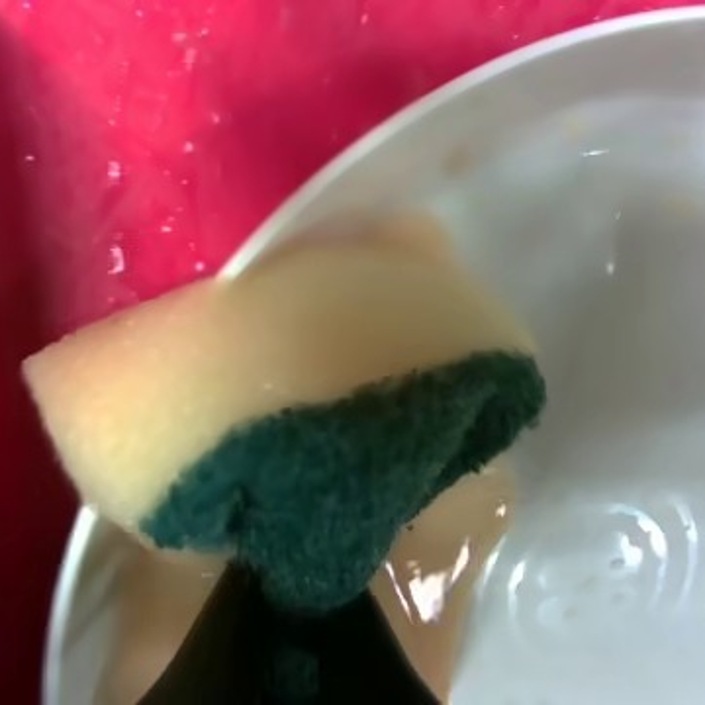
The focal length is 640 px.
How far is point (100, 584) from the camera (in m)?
0.085
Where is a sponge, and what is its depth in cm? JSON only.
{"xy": [281, 402], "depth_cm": 7.2}
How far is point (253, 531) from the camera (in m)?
0.072
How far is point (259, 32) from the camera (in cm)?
8.3
